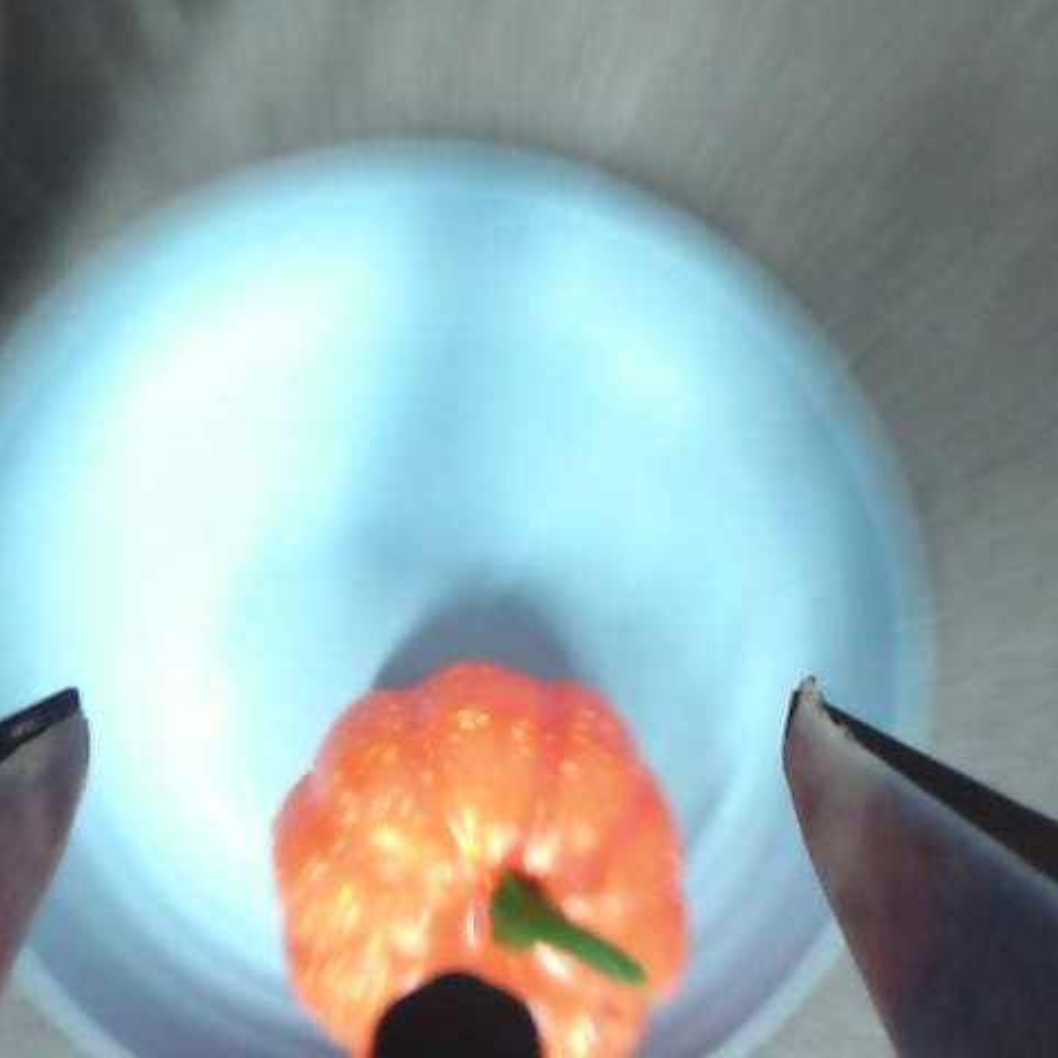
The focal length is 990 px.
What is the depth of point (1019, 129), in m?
0.226
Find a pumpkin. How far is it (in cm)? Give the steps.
Pixel: (479, 846)
Edge pixels: (275, 857), (680, 857)
Size in the image = 680 - 275 = 405 px
Actual size ≈ 7.4 cm
Depth = focal length * actual size / size in the image = 990 * 7.4 / 405 = 18.1 cm
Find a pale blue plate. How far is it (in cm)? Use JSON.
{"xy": [158, 550], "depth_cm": 22.1}
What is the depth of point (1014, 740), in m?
0.234
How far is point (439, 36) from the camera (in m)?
0.221
